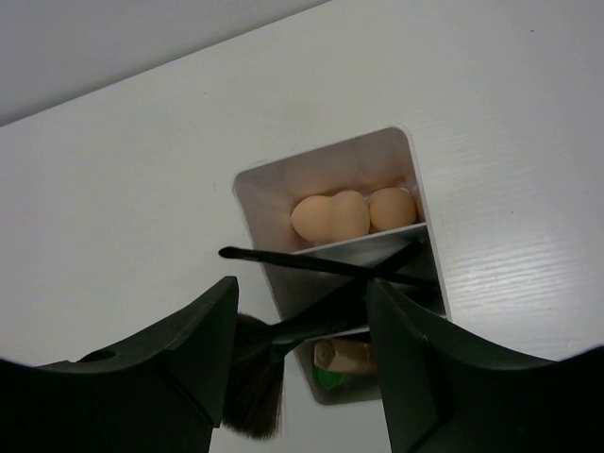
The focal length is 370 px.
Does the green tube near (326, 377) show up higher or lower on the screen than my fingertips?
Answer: lower
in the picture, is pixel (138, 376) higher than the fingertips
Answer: no
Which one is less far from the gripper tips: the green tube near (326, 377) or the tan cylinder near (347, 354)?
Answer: tan cylinder
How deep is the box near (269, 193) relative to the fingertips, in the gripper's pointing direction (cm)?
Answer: 8.0
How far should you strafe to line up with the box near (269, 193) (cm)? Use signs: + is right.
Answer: -2.0
